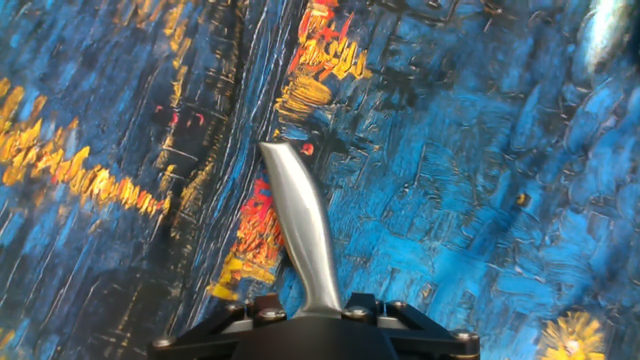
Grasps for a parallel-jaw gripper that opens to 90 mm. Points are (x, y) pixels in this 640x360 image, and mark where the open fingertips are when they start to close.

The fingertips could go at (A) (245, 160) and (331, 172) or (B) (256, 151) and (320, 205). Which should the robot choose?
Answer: A

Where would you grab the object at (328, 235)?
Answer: [[252, 214], [347, 198]]

